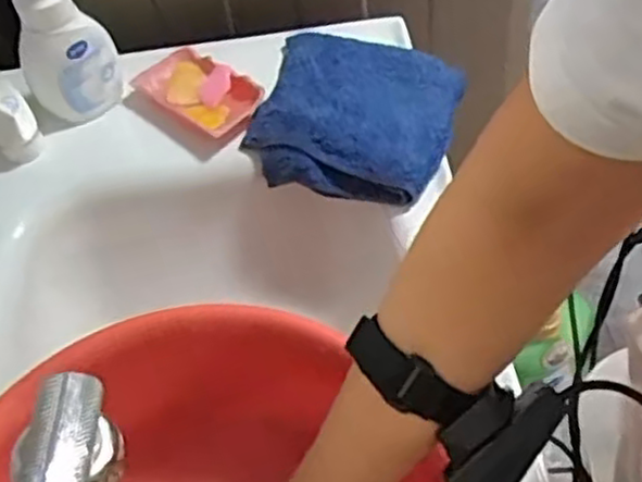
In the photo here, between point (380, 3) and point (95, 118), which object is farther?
point (380, 3)

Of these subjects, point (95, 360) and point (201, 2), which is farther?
point (201, 2)

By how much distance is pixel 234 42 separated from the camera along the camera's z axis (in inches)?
31.76

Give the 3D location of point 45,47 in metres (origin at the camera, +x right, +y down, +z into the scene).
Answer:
(-0.237, -0.168, 0.679)

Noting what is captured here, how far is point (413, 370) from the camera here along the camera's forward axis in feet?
1.245

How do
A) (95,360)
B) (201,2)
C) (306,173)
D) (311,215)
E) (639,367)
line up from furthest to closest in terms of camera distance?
1. (201,2)
2. (311,215)
3. (306,173)
4. (95,360)
5. (639,367)

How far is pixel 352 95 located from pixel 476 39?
0.941 feet

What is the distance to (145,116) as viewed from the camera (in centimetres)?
75.2

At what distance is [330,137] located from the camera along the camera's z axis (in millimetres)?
695

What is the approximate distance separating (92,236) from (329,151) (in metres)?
0.229

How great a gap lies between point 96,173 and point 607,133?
588 mm

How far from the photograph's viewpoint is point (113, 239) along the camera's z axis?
73.5 cm

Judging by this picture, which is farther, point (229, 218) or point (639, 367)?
point (229, 218)

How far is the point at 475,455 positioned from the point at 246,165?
420mm

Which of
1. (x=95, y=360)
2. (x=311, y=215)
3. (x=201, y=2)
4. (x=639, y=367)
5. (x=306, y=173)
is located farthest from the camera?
(x=201, y=2)

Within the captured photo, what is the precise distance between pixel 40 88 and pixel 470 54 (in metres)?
0.509

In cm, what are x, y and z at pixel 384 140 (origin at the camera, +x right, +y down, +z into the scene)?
(5.8, -9.1, 69.3)

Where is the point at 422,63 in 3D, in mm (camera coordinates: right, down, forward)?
(100, -175, 748)

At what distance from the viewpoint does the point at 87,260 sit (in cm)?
73.4

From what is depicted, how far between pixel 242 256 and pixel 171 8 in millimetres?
306

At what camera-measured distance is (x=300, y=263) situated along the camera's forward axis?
79.7cm

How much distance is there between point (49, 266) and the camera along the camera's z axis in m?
0.723

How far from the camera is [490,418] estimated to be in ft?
1.240
